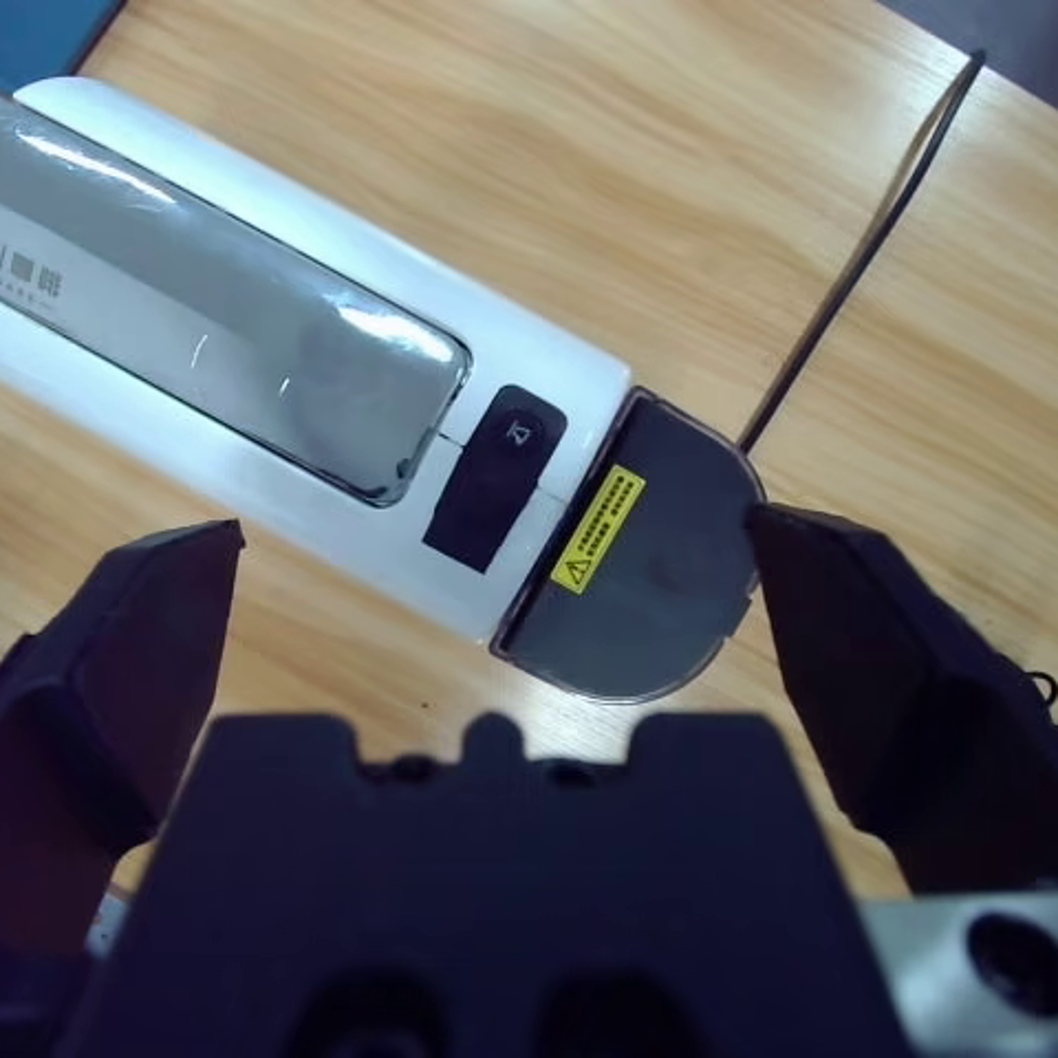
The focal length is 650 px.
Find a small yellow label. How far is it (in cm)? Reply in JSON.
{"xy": [620, 490], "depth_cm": 22.2}
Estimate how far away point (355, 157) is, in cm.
38.8
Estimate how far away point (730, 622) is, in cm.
22.4
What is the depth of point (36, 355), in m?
0.184
